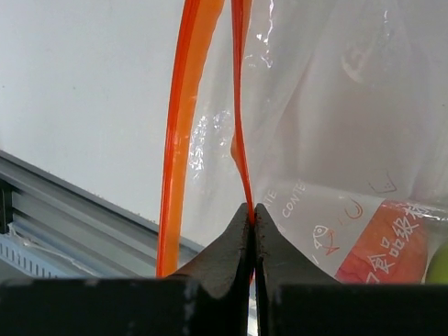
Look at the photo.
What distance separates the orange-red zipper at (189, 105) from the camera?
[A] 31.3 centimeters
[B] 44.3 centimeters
[A] 31.3 centimeters
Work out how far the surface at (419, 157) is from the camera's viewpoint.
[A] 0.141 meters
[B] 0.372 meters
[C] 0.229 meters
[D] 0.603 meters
[C] 0.229 meters
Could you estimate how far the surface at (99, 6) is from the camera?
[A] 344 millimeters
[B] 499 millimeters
[A] 344 millimeters
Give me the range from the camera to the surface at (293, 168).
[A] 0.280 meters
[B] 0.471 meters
[A] 0.280 meters
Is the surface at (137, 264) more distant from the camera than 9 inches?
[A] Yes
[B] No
[A] Yes
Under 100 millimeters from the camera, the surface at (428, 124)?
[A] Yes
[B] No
[B] No
